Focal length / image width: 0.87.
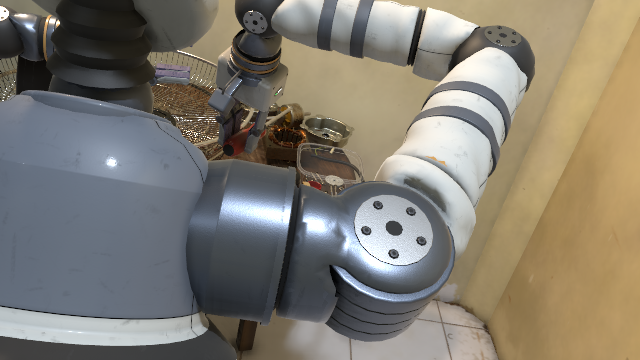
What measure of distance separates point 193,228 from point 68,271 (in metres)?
0.078

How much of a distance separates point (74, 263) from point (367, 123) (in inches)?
48.36

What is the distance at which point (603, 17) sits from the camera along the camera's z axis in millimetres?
1336

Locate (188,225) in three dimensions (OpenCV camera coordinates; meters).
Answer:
(-0.086, 0.030, 0.367)

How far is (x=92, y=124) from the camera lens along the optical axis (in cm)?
34.7

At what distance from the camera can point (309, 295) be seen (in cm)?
38.2

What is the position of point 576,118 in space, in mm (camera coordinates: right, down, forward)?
(657, -158, 1434)

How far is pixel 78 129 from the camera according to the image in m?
0.342

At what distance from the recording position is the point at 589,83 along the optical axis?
1.392 meters

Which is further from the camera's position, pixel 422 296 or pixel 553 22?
pixel 553 22

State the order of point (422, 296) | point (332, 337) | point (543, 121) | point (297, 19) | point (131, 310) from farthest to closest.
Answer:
point (332, 337), point (543, 121), point (297, 19), point (422, 296), point (131, 310)

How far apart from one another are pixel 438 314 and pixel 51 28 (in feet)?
4.633

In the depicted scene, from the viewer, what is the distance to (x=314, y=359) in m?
1.512

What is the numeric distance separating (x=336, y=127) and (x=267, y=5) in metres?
0.697

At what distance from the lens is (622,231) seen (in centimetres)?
120.6

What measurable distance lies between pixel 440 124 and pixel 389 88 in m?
0.994

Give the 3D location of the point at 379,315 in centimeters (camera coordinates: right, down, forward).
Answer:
(4.2, 9.5, 39.1)

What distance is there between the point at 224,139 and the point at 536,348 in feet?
3.521

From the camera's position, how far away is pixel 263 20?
2.084 feet

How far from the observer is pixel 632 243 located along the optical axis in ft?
3.830

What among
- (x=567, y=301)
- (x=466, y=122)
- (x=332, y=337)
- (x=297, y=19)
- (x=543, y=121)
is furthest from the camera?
(x=332, y=337)

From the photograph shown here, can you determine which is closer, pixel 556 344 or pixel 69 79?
pixel 69 79

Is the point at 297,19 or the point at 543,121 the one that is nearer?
the point at 297,19
